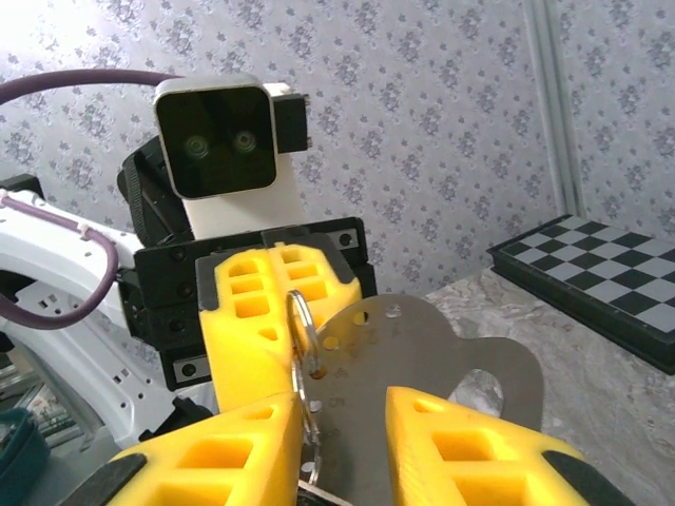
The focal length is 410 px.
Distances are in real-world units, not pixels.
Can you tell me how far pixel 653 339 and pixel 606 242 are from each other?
0.239 metres

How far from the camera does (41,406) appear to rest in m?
0.901

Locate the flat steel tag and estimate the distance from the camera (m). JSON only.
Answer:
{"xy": [443, 359], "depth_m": 0.124}

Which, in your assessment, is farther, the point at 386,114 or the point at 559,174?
the point at 559,174

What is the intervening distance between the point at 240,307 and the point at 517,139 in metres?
0.800

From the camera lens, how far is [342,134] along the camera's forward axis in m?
0.719

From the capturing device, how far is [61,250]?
1.087 feet

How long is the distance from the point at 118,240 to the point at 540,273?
1.914 feet

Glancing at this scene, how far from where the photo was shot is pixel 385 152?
2.445 feet

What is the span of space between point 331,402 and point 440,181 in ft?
2.376

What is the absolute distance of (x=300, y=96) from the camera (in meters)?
0.163

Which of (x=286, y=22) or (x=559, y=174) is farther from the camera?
(x=559, y=174)

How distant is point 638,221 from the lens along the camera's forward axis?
0.719 meters

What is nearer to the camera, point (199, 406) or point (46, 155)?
point (199, 406)

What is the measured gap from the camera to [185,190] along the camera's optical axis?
16.7cm

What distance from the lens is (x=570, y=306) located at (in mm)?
583

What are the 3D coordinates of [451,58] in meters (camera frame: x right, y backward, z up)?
(0.200, -0.723, 0.345)

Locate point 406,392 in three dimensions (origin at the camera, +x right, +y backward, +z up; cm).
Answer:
(1.4, -8.6, -2.9)
